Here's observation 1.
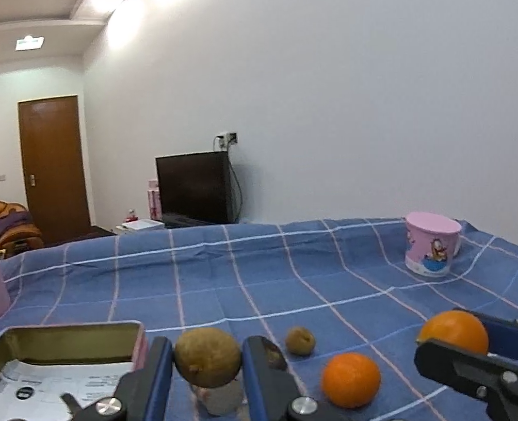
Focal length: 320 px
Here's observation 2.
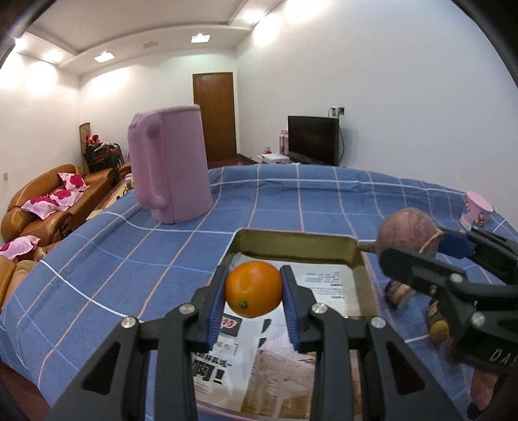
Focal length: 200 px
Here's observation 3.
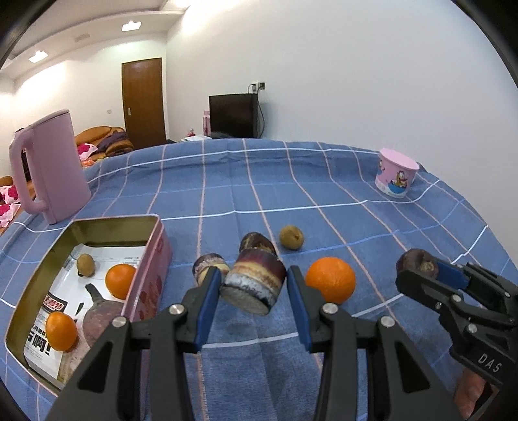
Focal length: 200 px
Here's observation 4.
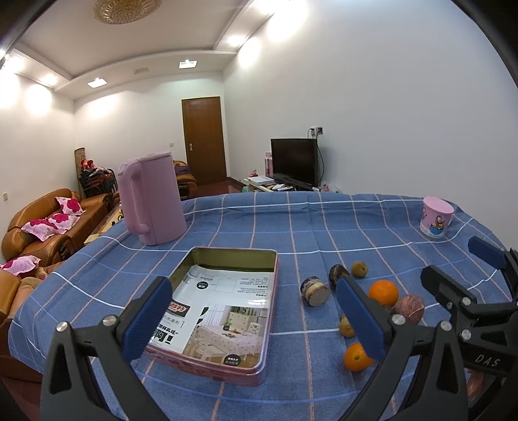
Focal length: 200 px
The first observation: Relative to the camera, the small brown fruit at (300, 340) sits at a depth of 27.0 cm.
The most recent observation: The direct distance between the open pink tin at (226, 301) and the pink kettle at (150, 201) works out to 29.1 cm.
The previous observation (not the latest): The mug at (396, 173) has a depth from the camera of 32.8 cm.
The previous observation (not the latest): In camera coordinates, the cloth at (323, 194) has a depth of 34.0 cm.
